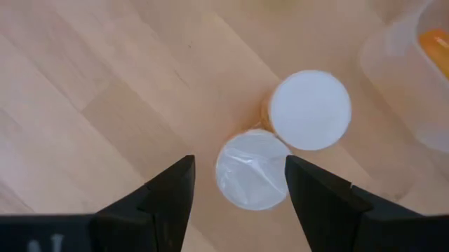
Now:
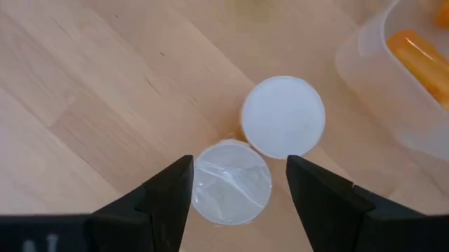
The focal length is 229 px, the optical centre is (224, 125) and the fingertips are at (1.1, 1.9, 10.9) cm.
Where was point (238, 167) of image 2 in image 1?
[264, 155]
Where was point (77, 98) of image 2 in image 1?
[108, 85]
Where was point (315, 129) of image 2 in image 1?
[341, 121]
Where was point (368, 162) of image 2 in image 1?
[386, 159]
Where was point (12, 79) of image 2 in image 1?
[49, 64]
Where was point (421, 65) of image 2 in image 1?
out of view
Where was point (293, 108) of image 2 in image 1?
[320, 101]
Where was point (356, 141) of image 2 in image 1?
[376, 137]
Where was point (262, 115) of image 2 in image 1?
[290, 108]
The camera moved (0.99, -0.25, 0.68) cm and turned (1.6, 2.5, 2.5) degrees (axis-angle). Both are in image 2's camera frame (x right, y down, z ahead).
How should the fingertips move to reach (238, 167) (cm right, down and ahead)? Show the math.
Match in image 1: (264, 155)
Lens distortion: small
Without the rotation = (264, 155) rotated by (-1.6, -2.5, -2.5) degrees = (255, 160)
Shift in x = 255 - 238 = 17 px
Pixels from centre = 255 - 224 = 31 px
Depth = (focal length · move right - pixels from centre · move ahead) / shift = (229 · 0.99 - 31 · 0.68) / 17 = (226.71 - 21.08) / 17 = 205.63 / 17 = 12.1 cm
Right of the camera = (x - centre x) · depth / focal length = (238 - 224) · 12.1 / 229 = 0.7 cm
Down from the camera = (y - centre y) · depth / focal length = (167 - 125) · 12.1 / 229 = 2.2 cm
Offset = (right, down, depth) - fingertips = (0.7, 2.2, 12.1) - (1.1, 1.9, 10.9) = (-0.4, 0.3, 1.2) cm
If I closed now, would that point be between the fingertips? maybe
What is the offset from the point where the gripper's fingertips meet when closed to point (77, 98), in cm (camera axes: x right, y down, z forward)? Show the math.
Match in image 1: (108, 85)
Lens distortion: small
Without the rotation = (108, 85) rotated by (-1.6, -2.5, -2.5) degrees = (94, 96)
Shift in x = 94 - 77 = 17 px
Pixels from centre = 94 - 224 = -130 px
Depth = (focal length · move right - pixels from centre · move ahead) / shift = (229 · 0.99 - (-130) · 0.68) / 17 = (226.71 - (-88.4)) / 17 = 315.11 / 17 = 18.5 cm
Right of the camera = (x - centre x) · depth / focal length = (77 - 224) · 18.5 / 229 = -11.9 cm
Down from the camera = (y - centre y) · depth / focal length = (98 - 125) · 18.5 / 229 = -2.2 cm
Offset = (right, down, depth) - fingertips = (-11.9, -2.2, 18.5) - (1.1, 1.9, 10.9) = (-13.0, -4.1, 7.6) cm
If I closed now, would that point be between the fingertips? no
